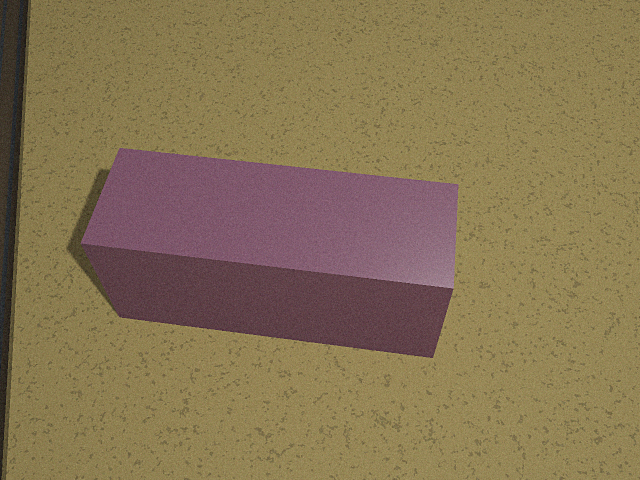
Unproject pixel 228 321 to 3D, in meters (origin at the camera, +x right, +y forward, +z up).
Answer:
(-0.027, 0.208, -0.024)

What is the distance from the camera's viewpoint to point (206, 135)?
259mm

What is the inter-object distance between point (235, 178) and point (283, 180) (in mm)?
13

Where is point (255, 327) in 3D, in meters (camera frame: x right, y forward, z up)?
(-0.019, 0.209, -0.026)

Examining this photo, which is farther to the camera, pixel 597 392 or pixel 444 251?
pixel 597 392

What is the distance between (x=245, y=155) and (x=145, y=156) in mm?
59

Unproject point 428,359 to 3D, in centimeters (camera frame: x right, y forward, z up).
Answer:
(3.2, 20.8, -3.6)

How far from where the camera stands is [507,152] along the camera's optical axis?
25.3 cm

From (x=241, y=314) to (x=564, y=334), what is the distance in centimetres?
9.8

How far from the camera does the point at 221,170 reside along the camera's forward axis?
0.196 m

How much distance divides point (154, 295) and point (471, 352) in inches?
3.74

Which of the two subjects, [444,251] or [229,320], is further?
[229,320]

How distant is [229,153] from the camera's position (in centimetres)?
25.4

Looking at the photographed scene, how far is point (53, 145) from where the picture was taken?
0.843 feet

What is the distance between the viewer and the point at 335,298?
7.36 inches

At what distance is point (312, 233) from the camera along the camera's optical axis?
0.184 m

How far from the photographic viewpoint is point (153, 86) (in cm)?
27.4

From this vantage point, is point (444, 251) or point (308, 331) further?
point (308, 331)

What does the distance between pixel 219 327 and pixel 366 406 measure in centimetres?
5.0

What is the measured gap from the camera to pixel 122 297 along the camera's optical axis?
0.673 ft
